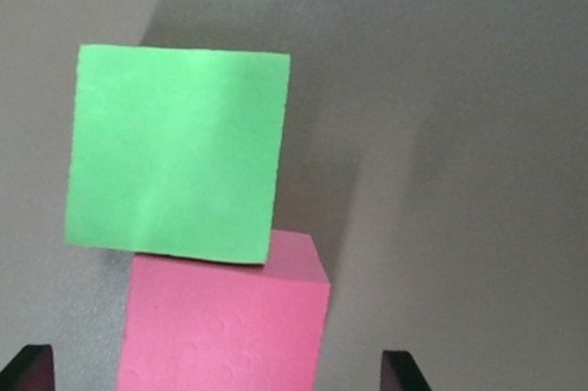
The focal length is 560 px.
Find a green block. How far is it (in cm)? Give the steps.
Position in the image: (177, 126)
Edges: (168, 254), (185, 49)
Size in pixels = sqrt((185 - 168)^2 + (254 - 49)^2) = 206 px
Physical size ≈ 5.9 cm
Depth = focal length * physical size / size in pixels = 560 * 5.9 / 206 = 16.0 cm
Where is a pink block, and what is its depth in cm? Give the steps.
Position in the image: (221, 335)
Edges: (127, 328), (317, 353)
Size in pixels = sqrt((317 - 127)^2 + (353 - 328)^2) = 192 px
Physical size ≈ 5.7 cm
Depth = focal length * physical size / size in pixels = 560 * 5.7 / 192 = 16.6 cm
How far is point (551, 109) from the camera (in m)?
0.214
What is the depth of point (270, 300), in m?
0.164
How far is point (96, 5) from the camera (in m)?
0.211
